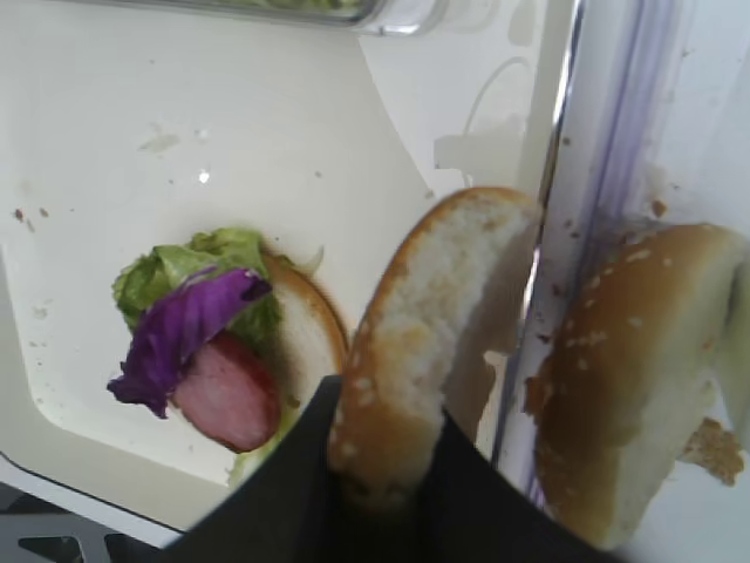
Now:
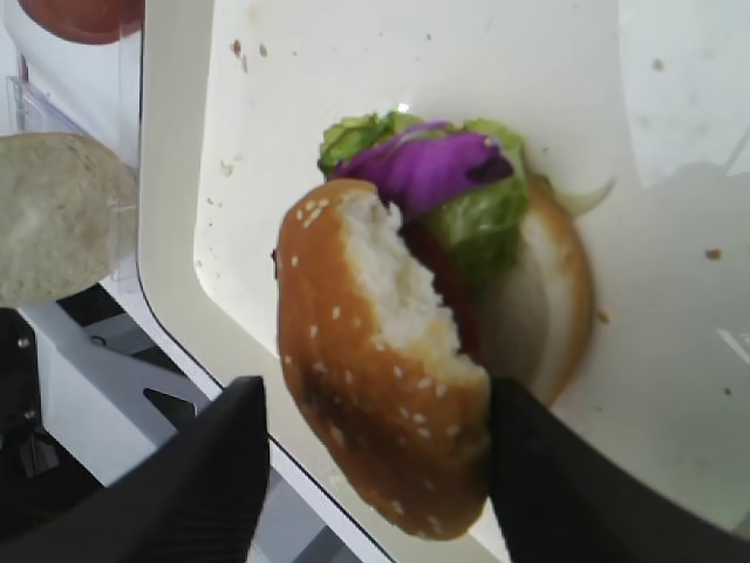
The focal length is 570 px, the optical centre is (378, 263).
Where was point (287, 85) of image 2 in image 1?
[73, 234]
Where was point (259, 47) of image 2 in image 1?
[39, 210]
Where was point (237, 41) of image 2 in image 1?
[18, 210]
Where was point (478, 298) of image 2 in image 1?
[265, 350]
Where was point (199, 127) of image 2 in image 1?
[3, 285]
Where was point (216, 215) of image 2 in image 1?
[42, 354]
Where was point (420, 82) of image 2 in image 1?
[178, 212]
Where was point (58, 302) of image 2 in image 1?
out of view
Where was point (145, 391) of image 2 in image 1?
[20, 541]
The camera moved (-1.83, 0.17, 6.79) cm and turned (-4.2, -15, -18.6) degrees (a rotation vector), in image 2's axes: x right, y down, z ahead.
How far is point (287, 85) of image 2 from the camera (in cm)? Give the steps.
Same point in image 1: (73, 234)
Lens distortion: small
With the camera's turn undone = (73, 234) rotated by (4.2, 15, 18.6) degrees = (269, 131)
Parallax in y = 131 − 85 = 46 px
Pixels from centre = 131 − 263 = -132 px
Depth = (focal length × move down − pixels from centre × move ahead) / parallax = (570 × 0.17 − (-132) × 6.79) / 46 = (96.9 − (-896.28)) / 46 = 993.18 / 46 = 21.6 cm
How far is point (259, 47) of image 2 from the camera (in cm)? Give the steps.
Same point in image 1: (39, 210)
Lens distortion: small
With the camera's turn undone = (39, 210) rotated by (4.2, 15, 18.6) degrees = (248, 102)
Parallax in y = 102 − 47 = 55 px
Pixels from centre = 102 − 263 = -161 px
Depth = (focal length × move down − pixels from centre × move ahead) / parallax = (570 × 0.17 − (-161) × 6.79) / 55 = (96.9 − (-1093.19)) / 55 = 1190.09 / 55 = 21.6 cm
